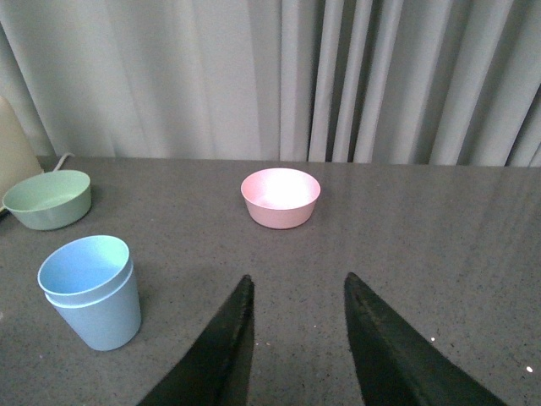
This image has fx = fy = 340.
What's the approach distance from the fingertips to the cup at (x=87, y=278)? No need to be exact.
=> 0.18m
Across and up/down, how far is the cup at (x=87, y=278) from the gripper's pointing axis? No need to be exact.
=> left: 0.20m / down: 0.16m
